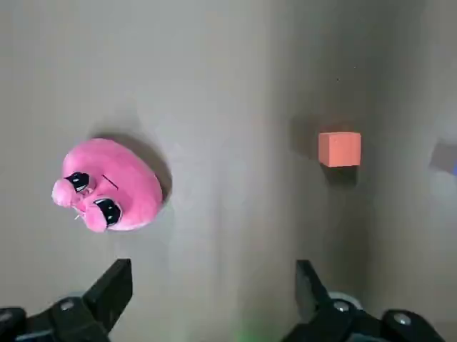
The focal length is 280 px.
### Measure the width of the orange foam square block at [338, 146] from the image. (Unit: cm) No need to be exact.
8

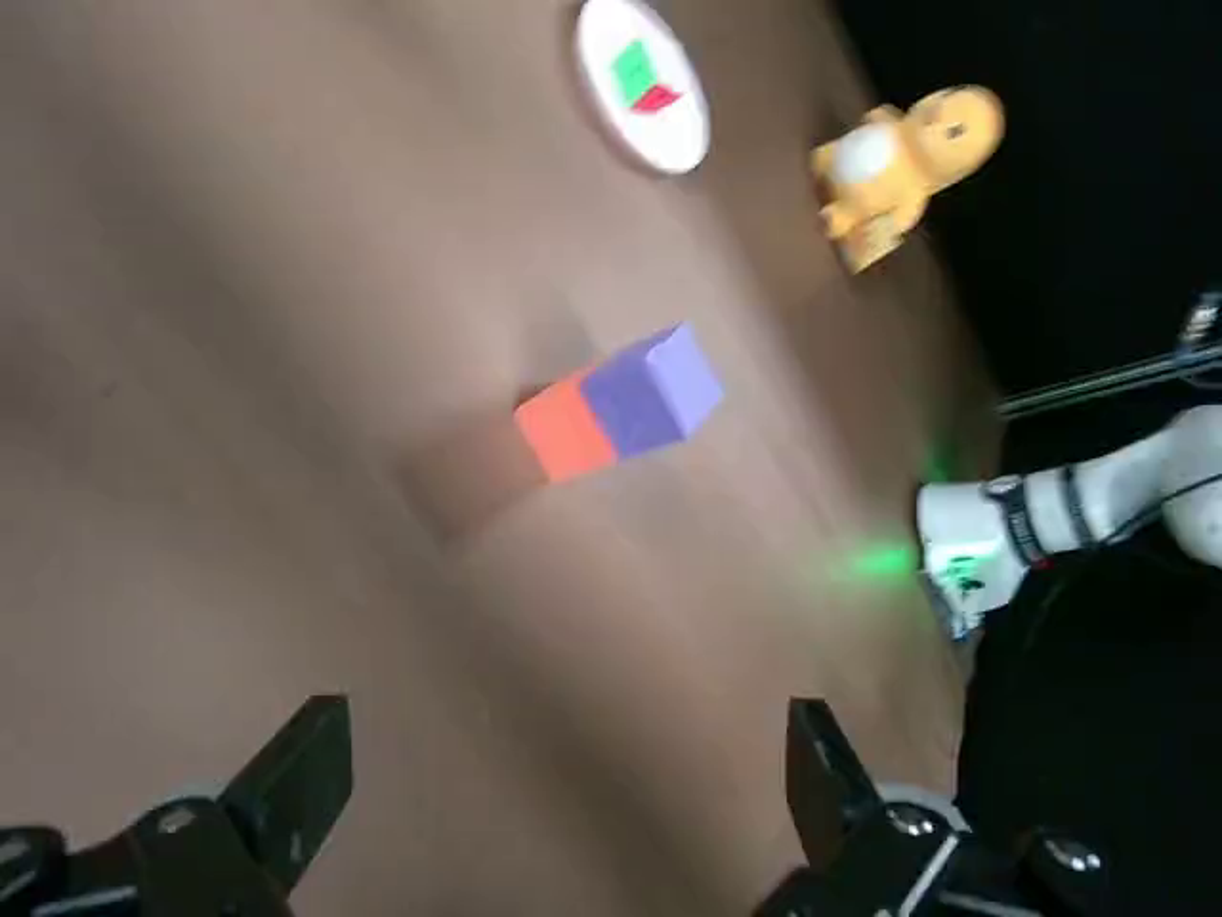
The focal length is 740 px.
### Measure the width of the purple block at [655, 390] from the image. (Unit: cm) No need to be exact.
8

